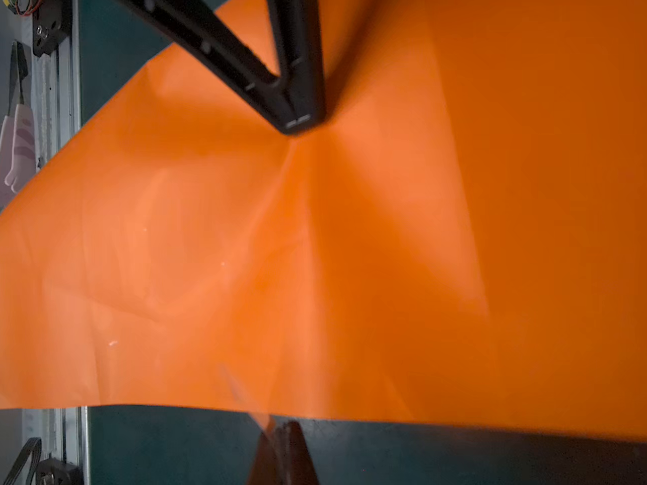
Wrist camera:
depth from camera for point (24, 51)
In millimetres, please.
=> 346
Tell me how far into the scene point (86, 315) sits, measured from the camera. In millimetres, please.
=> 123
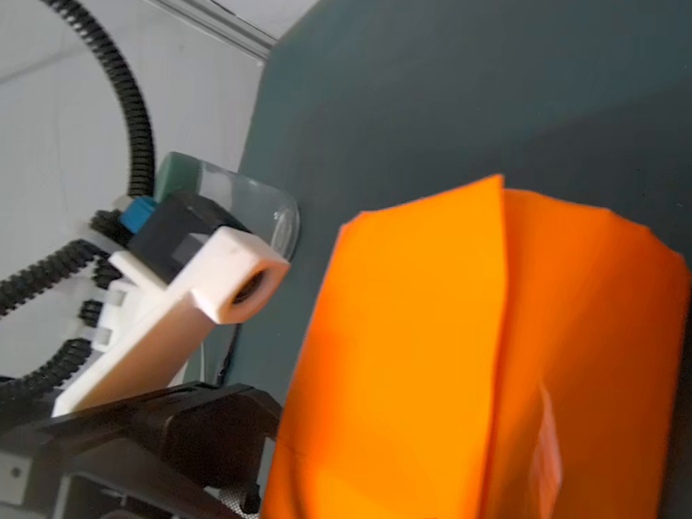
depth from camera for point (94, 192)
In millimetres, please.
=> 735
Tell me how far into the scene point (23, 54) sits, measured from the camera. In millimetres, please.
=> 705
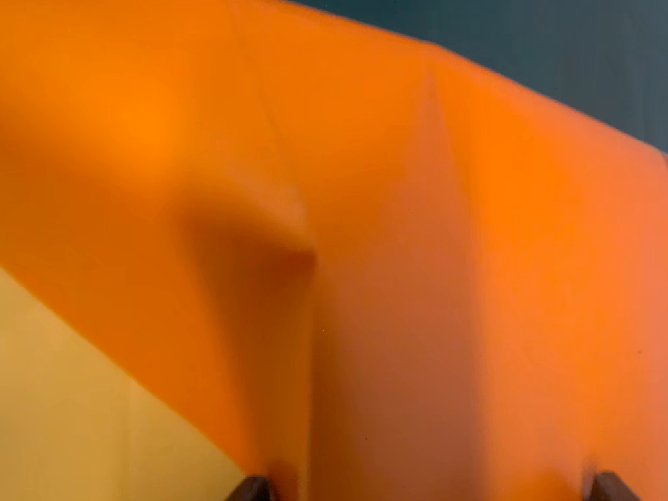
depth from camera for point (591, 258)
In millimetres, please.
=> 109
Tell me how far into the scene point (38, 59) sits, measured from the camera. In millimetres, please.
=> 97
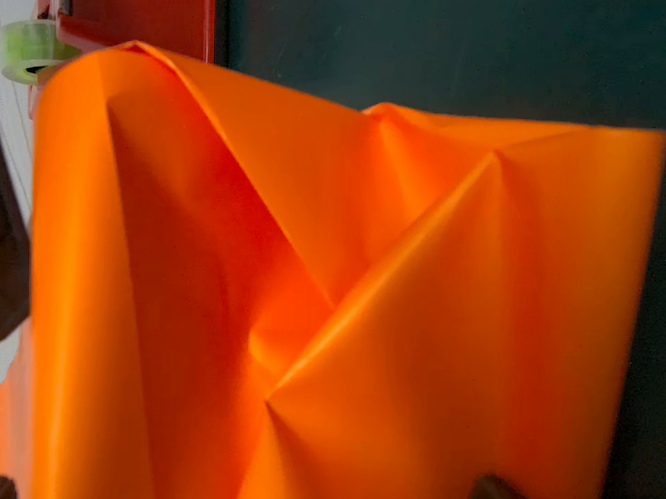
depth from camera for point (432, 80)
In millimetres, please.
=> 110
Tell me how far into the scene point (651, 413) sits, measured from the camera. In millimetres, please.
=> 81
